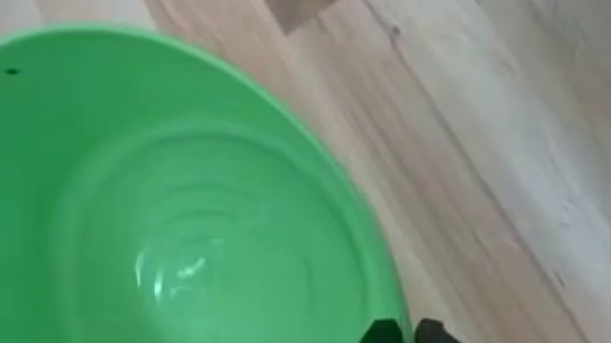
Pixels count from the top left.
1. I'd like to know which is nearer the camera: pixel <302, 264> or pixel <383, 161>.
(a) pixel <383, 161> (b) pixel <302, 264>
b
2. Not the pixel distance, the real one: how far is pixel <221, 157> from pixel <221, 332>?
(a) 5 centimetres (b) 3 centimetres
a
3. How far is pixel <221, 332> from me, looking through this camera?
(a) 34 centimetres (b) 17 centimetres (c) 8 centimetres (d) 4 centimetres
b
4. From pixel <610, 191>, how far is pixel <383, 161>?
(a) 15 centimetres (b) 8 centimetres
b
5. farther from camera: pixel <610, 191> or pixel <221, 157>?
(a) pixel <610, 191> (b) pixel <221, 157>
a
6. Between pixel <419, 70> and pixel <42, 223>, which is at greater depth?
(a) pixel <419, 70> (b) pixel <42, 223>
a
